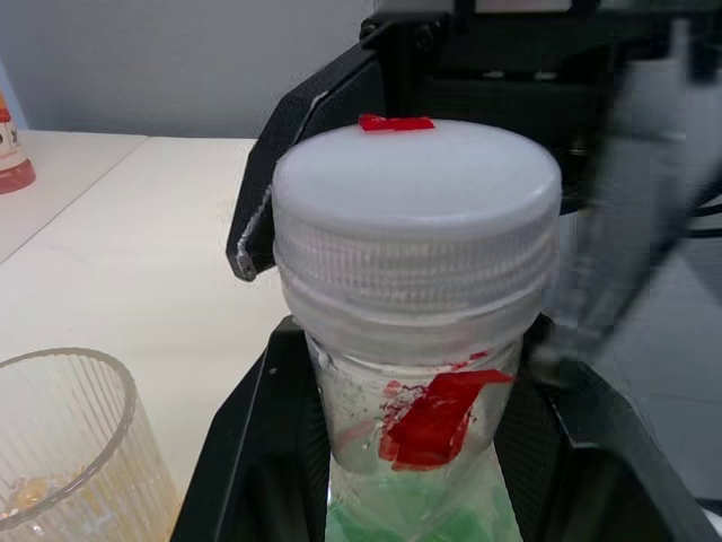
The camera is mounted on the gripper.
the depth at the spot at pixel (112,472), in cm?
Around 13.5cm.

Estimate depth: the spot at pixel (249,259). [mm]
Somewhere near 71mm.

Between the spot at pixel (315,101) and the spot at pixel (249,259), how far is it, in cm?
Just about 2.9cm.

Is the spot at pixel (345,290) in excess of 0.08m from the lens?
No.

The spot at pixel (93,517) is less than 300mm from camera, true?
Yes.

